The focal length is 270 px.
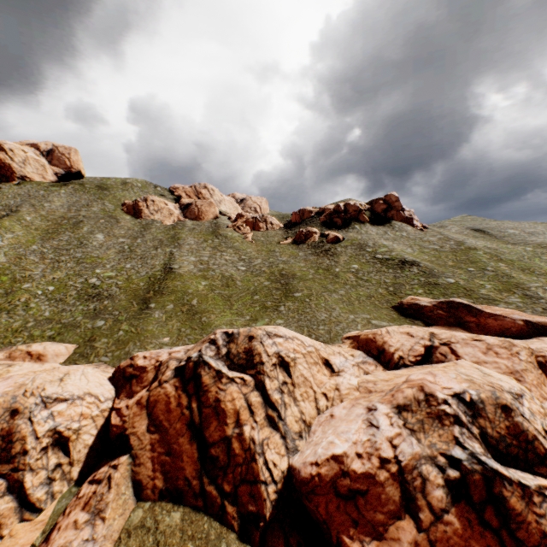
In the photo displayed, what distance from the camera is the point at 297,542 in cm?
1441

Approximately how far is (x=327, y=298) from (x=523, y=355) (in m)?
21.0

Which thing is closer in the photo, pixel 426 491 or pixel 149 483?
pixel 426 491

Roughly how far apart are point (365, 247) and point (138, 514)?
5075 centimetres

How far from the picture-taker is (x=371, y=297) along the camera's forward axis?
1581 inches

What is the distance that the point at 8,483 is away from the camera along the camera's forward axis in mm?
16062

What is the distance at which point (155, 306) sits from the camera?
1516 inches

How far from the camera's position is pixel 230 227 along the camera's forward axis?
223 feet

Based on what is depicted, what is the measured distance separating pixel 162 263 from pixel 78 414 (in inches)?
1327

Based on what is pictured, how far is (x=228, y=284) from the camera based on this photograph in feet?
148

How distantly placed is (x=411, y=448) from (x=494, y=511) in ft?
13.4

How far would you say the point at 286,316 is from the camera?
35.5 m

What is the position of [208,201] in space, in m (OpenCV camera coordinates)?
(-17.65, -19.76, 74.81)

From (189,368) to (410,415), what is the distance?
15.3 m

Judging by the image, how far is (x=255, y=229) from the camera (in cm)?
7262

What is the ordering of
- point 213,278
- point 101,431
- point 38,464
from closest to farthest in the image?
point 38,464 < point 101,431 < point 213,278

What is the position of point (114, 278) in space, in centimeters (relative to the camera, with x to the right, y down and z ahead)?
(-2686, 79, 4609)

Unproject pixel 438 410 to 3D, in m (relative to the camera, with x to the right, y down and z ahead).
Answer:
(9.72, 8.10, 16.16)

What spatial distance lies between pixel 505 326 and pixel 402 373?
596 inches

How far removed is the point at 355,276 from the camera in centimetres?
4603

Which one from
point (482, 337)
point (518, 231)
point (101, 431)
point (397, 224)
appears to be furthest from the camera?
point (518, 231)

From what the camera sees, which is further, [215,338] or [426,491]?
[215,338]

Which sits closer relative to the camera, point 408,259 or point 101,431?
point 101,431
